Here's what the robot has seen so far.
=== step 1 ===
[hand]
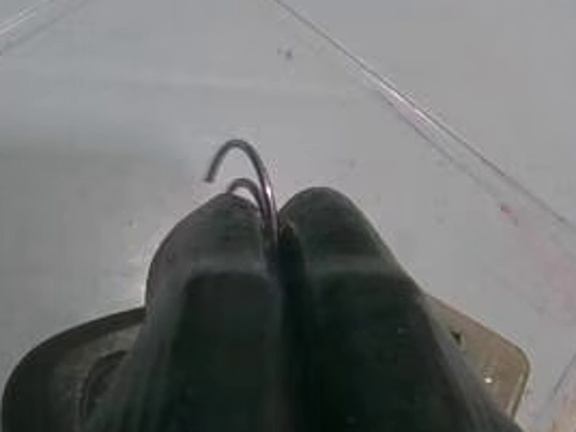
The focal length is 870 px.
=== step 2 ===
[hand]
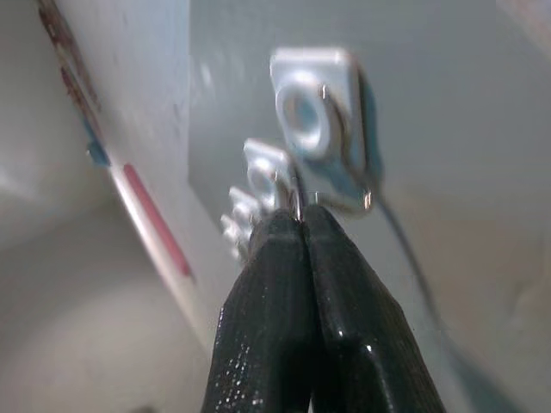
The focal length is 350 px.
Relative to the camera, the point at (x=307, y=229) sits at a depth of 8.3 cm.
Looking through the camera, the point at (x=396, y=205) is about 12.5 cm away.
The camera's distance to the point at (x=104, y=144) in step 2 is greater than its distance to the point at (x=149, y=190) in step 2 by 18.2 cm.
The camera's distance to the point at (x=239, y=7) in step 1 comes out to 17.3 cm.
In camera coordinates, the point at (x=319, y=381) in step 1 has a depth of 6.8 cm.
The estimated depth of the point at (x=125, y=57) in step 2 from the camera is 38.4 cm.
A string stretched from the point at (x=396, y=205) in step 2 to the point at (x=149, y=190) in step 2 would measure 67.7 cm.
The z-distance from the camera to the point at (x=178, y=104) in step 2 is 30.3 cm.
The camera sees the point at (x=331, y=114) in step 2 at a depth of 12.0 cm.
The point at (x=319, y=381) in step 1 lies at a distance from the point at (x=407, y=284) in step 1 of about 1.3 cm.
